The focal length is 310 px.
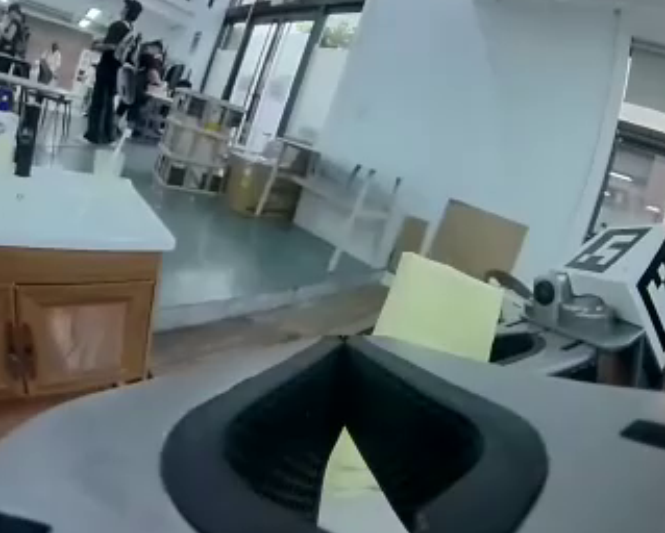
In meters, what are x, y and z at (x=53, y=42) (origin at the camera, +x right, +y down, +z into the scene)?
(-4.581, -3.231, 3.171)

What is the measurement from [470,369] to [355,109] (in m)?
2.859

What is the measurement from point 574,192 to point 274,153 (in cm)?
235.5

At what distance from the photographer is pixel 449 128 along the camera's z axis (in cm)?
209.5

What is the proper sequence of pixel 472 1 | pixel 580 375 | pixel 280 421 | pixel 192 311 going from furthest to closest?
pixel 472 1
pixel 192 311
pixel 580 375
pixel 280 421

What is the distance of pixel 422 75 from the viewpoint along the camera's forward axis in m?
2.145

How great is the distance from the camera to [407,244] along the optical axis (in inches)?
93.75

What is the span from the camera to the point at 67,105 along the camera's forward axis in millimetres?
3012

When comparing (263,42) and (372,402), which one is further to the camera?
(263,42)

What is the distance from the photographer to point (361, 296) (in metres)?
2.054

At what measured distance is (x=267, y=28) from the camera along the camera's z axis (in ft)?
11.930

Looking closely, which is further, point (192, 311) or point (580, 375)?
point (192, 311)

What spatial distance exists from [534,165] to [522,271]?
0.712 meters

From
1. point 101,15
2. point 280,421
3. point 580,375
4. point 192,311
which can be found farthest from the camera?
point 101,15

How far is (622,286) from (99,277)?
0.720 metres

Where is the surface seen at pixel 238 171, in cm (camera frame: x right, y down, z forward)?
(-81.5, -79.0, 255.2)

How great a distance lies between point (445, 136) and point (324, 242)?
50.55 inches

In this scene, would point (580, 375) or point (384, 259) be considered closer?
point (580, 375)

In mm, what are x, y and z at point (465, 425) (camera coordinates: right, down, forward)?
(29, 37, 68)

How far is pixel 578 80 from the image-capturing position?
150.8 cm

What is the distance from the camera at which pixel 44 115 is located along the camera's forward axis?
9.094 feet

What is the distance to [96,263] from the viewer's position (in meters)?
0.519

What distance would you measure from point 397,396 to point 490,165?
228.0 centimetres
